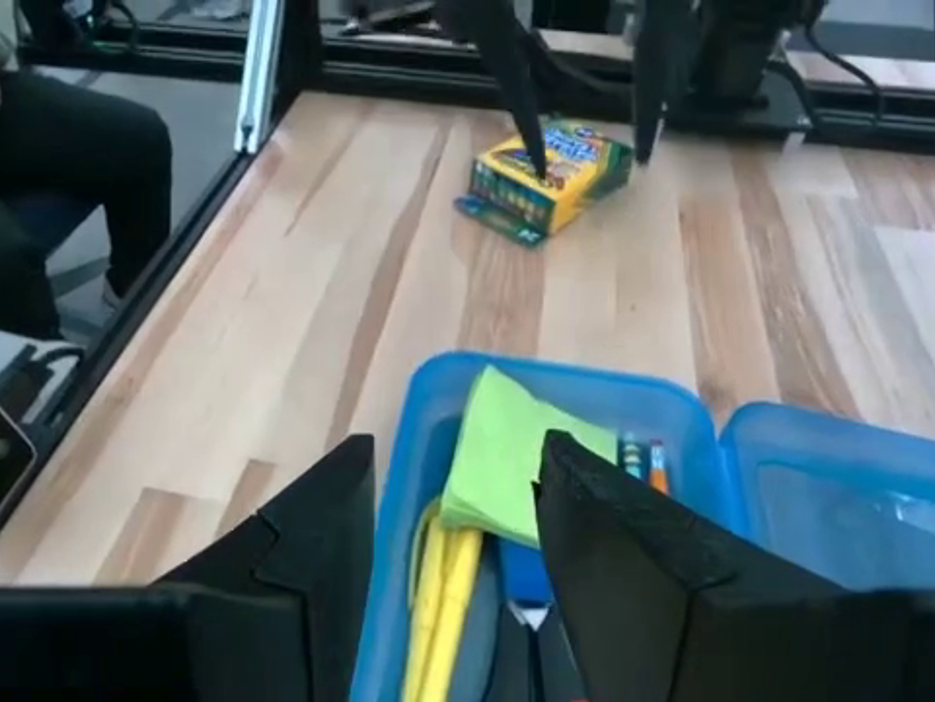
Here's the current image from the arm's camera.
Prompt: Which do the jaws come closer to, the yellow marker near (x=464, y=539) or the yellow-green crayon box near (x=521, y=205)? Return JSON.
Response: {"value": "yellow marker"}

